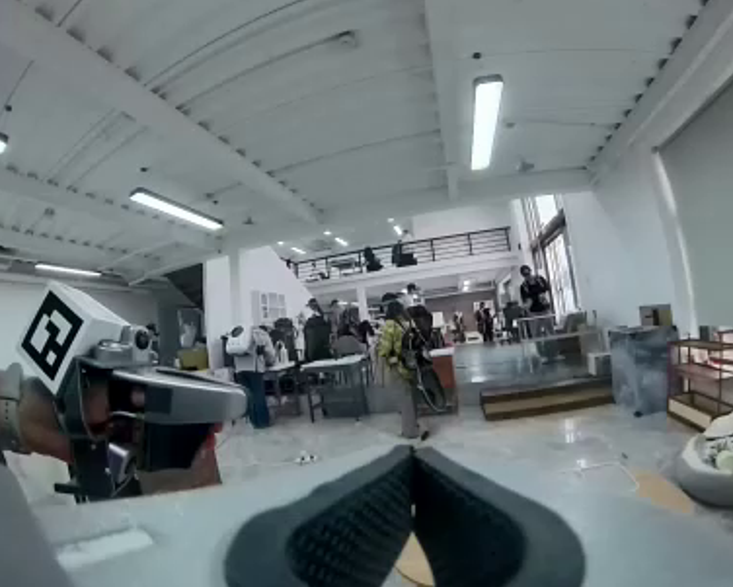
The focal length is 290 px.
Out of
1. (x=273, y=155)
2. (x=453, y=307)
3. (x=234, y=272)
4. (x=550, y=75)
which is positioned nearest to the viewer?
(x=550, y=75)

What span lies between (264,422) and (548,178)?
5128 millimetres

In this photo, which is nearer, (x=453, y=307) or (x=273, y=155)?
(x=273, y=155)

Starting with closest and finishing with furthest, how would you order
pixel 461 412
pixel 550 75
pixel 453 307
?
pixel 550 75, pixel 461 412, pixel 453 307

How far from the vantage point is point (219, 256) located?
481.0 cm

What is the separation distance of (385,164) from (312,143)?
86.7 centimetres

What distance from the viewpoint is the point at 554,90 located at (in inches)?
74.22

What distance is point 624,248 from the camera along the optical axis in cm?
276.6

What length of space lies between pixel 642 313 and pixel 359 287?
4.349 m

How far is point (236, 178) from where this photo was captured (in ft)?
9.188

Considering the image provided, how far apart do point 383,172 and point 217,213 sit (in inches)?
90.65

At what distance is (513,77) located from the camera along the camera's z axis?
180.3cm

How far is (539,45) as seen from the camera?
1.466 meters

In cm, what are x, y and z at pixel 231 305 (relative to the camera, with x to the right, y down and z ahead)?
(-221.4, 18.4, 466.4)

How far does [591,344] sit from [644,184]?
7.964 feet

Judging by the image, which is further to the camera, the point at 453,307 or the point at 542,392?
the point at 453,307

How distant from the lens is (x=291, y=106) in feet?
6.927

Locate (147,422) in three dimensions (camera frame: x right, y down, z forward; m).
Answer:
(-0.162, 0.091, 0.183)

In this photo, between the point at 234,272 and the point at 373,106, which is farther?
the point at 234,272

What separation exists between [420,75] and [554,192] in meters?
2.624

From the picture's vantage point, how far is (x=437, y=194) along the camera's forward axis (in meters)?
3.720

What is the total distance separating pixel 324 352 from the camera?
4.560 m

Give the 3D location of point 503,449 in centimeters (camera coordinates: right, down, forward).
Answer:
(115.0, 135.0, 215.9)
